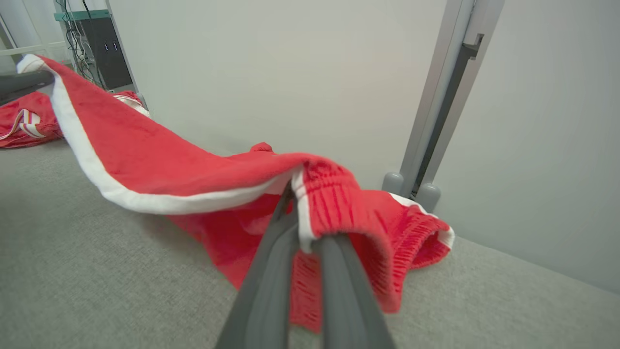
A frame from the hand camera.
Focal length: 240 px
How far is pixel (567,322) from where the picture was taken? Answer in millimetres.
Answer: 146 mm
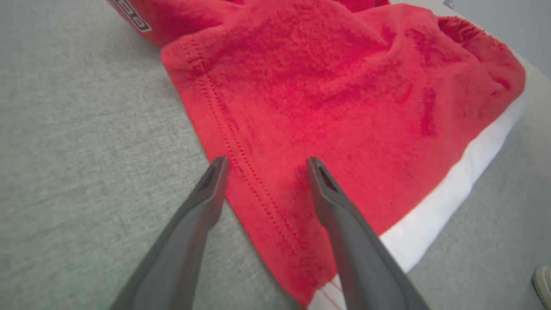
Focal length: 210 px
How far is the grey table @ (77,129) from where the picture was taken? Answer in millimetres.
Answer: 94 mm
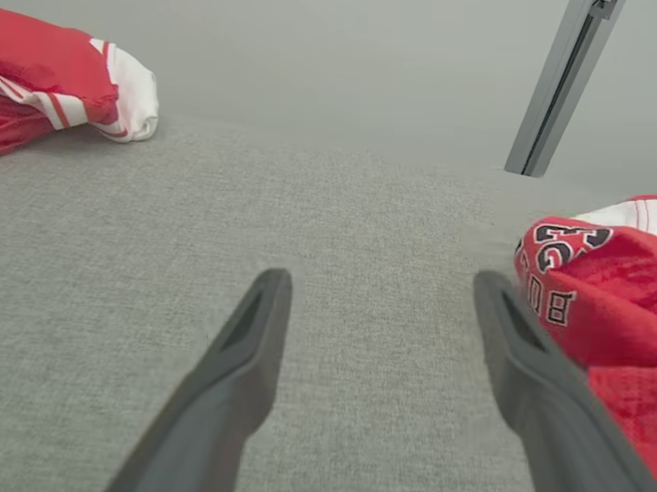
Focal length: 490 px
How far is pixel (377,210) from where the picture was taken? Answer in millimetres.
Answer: 299 mm
